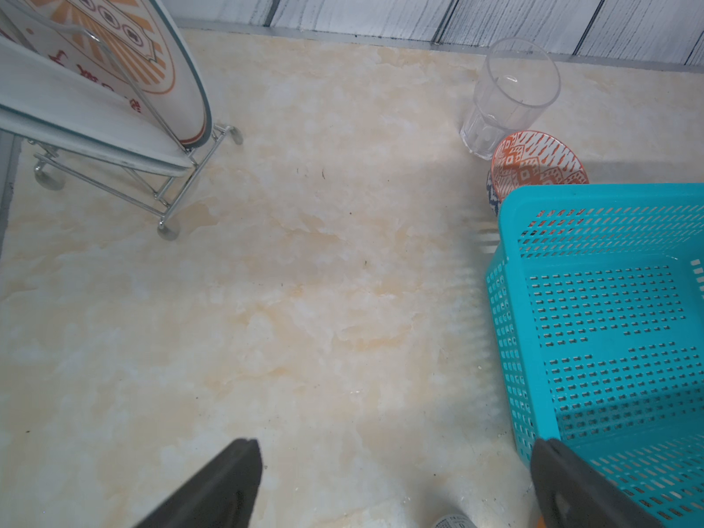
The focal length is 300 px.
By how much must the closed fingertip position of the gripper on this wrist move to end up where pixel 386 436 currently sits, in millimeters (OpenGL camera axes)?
(22, -95, -173)

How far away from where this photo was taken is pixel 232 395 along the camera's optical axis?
26.8 centimetres

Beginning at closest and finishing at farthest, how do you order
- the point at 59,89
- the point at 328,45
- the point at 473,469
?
the point at 59,89, the point at 473,469, the point at 328,45

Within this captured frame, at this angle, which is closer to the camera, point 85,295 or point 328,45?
point 85,295

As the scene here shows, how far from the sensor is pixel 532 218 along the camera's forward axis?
0.813 feet

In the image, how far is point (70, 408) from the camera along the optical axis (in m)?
0.260

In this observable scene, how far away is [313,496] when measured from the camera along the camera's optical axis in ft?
0.818

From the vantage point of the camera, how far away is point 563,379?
0.942 feet

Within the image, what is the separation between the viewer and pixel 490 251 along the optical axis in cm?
32.4

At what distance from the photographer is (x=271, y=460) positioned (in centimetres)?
25.6

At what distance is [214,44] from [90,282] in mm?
277

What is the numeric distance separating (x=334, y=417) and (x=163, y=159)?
8.92 inches

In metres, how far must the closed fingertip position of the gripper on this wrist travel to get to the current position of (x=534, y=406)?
0.149

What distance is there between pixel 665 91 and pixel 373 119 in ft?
1.622

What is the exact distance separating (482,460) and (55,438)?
357mm

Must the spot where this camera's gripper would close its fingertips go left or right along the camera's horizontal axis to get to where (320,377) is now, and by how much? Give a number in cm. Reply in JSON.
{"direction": "left", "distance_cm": 3.8}

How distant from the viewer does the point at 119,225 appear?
0.998 ft

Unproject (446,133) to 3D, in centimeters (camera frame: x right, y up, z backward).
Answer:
(12.1, 15.2, -36.6)

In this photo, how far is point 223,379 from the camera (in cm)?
27.1

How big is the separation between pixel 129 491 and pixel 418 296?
0.283 meters

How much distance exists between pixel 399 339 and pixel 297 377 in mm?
103

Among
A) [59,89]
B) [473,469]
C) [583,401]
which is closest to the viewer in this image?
[59,89]

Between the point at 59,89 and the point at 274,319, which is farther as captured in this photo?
the point at 274,319

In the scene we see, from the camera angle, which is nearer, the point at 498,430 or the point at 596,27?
the point at 498,430

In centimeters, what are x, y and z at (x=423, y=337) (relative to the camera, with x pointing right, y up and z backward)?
(7.4, -7.0, -29.2)

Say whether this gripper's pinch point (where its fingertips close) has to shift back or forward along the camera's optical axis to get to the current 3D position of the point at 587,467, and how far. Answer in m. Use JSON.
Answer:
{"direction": "back", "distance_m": 0.024}

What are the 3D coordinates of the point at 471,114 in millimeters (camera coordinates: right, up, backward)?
(139, 160, -331)
